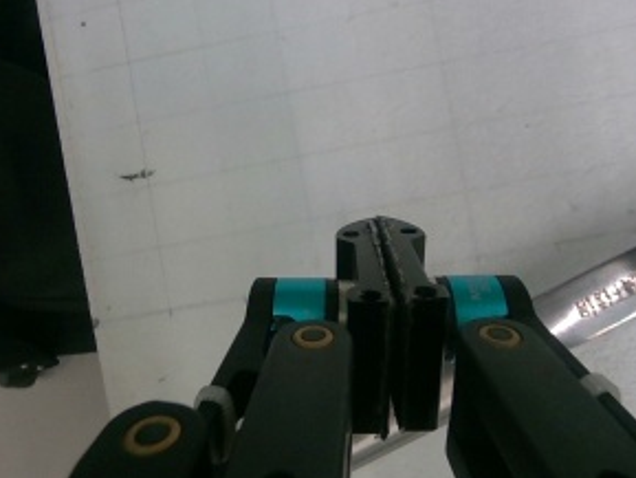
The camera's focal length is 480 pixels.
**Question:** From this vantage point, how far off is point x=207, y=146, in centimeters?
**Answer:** About 15.0 centimeters

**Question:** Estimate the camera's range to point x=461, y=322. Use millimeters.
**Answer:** About 73 millimeters

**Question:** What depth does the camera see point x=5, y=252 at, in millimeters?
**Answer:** About 280 millimeters

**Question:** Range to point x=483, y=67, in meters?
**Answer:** About 0.143 meters

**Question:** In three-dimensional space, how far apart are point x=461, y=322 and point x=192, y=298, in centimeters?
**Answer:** About 9.8 centimeters

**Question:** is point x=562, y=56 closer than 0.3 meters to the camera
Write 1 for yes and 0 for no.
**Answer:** 1

